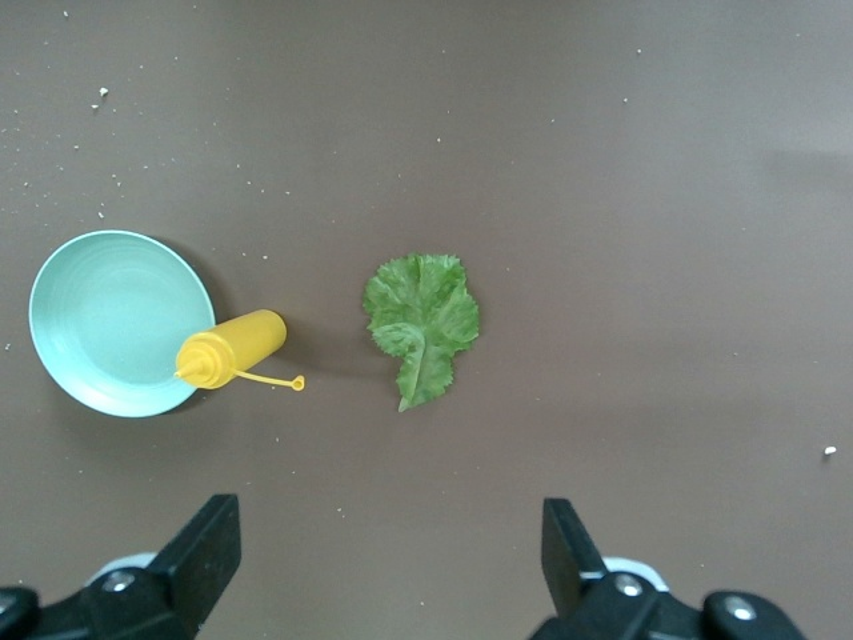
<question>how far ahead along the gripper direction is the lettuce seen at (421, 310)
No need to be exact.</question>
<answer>379 mm.</answer>
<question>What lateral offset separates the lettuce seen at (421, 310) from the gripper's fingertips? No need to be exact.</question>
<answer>Right by 6 mm.</answer>
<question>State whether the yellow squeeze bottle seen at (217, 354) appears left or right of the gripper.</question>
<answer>Left.</answer>
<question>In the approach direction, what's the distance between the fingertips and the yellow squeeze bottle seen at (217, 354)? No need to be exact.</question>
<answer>247 mm.</answer>
